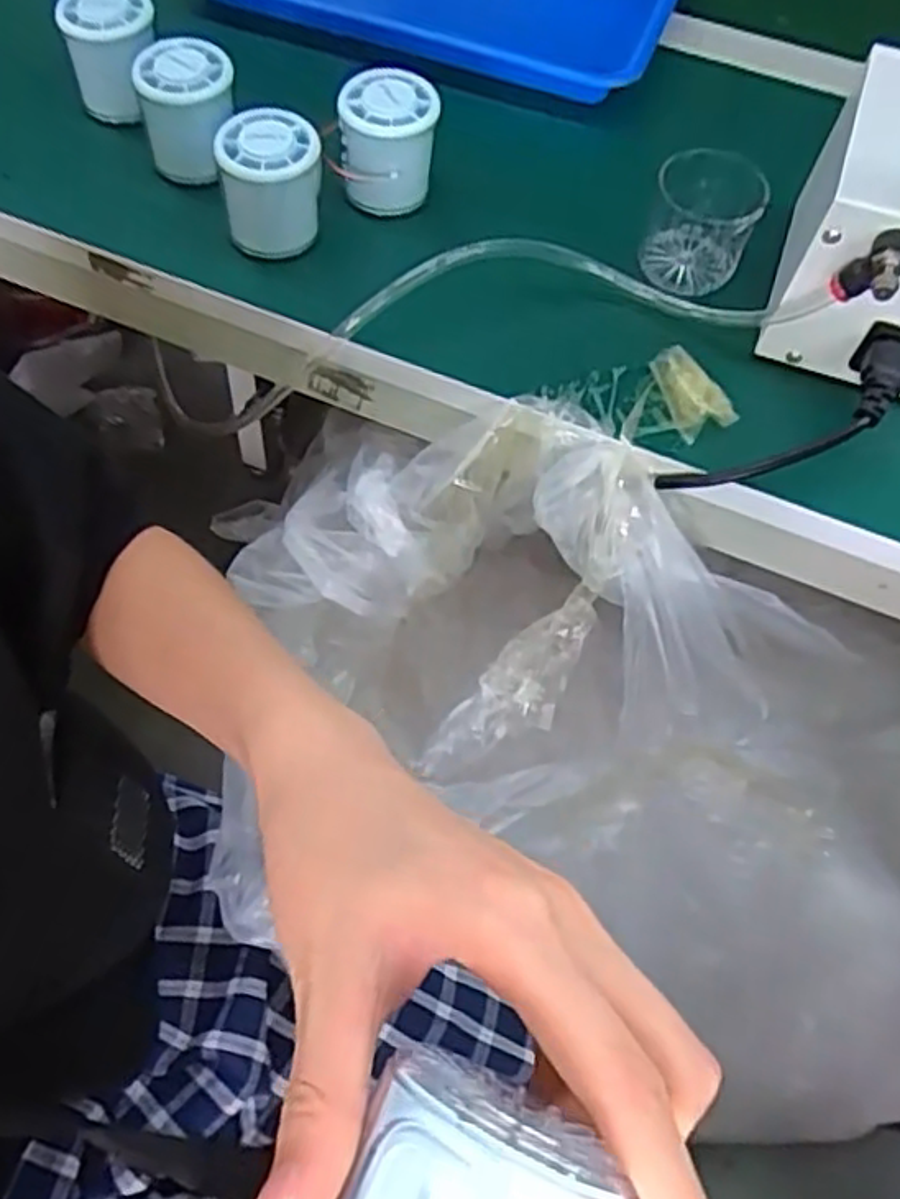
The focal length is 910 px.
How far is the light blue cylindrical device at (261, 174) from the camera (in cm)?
52.3
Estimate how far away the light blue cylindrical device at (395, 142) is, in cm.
54.7
